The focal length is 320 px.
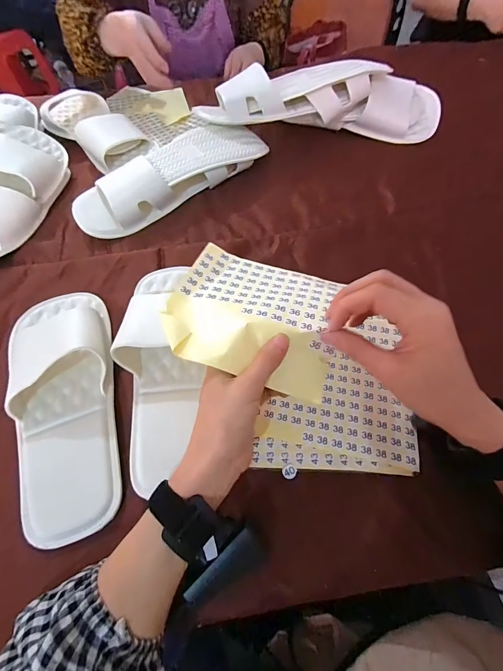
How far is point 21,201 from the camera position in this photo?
477 mm

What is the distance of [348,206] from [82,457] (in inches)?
19.25

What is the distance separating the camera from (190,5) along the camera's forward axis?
758mm

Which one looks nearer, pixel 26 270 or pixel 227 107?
pixel 26 270

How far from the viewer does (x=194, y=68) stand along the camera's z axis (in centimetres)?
84.0

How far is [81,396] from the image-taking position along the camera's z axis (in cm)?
34.5

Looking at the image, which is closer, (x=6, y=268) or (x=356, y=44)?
(x=6, y=268)

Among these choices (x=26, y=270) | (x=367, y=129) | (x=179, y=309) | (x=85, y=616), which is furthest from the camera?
(x=367, y=129)

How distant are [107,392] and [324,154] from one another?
52.9cm

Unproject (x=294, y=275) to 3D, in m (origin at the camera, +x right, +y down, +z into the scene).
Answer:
(0.047, -0.065, 0.353)

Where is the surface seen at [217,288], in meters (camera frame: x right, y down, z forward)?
(-0.035, -0.048, 0.330)

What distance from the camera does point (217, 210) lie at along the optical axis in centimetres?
51.1

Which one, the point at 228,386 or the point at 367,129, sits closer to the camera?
the point at 228,386

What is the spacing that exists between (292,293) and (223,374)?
0.373 feet

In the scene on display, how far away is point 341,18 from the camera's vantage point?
1.09 meters

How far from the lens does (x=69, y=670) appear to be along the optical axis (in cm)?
19.5

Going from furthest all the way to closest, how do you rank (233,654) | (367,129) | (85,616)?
(367,129)
(233,654)
(85,616)

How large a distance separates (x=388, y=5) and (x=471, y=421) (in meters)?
1.47

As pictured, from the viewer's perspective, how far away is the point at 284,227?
1.581 feet

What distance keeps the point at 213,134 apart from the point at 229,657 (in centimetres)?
72.4

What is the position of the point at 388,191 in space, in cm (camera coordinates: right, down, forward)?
(21.8, -23.0, 51.5)

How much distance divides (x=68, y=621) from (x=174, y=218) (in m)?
0.48

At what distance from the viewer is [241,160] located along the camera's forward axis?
1.713 feet
